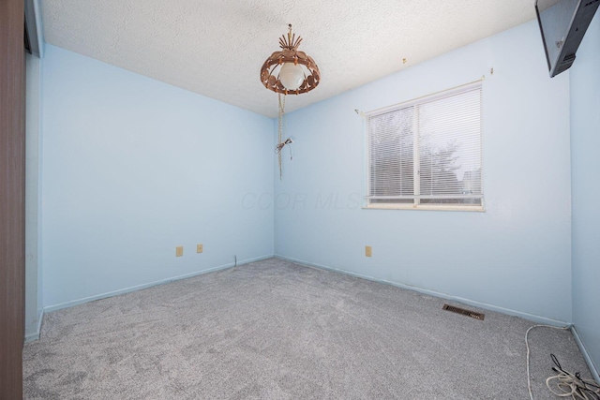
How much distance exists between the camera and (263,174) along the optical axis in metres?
3.89

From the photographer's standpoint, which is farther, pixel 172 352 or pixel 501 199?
pixel 501 199

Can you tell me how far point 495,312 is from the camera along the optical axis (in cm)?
201

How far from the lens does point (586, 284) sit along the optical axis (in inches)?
55.8

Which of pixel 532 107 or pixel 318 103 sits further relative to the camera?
pixel 318 103

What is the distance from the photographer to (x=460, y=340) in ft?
5.33

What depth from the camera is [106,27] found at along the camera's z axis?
192cm

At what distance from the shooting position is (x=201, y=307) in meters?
2.16

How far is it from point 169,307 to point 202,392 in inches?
45.8

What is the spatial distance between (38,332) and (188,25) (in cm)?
250

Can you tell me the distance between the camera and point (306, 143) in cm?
356

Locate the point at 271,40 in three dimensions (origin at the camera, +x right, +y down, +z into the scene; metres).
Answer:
(-0.25, -1.38, 2.09)

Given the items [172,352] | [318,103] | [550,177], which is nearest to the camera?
[172,352]

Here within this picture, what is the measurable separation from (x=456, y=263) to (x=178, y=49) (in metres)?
3.23

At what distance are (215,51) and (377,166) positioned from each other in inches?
81.2

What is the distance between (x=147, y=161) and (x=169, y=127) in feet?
1.57

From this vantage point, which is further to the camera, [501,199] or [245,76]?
[245,76]

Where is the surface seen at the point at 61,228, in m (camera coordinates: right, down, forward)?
(-2.11, 0.25, 2.13)

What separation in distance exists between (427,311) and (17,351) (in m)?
2.42

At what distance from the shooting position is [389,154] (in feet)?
9.02

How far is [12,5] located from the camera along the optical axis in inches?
33.0

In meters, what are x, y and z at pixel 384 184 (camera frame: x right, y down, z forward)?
(0.99, -0.19, 2.80)

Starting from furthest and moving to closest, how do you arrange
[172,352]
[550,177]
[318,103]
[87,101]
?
[318,103] → [87,101] → [550,177] → [172,352]
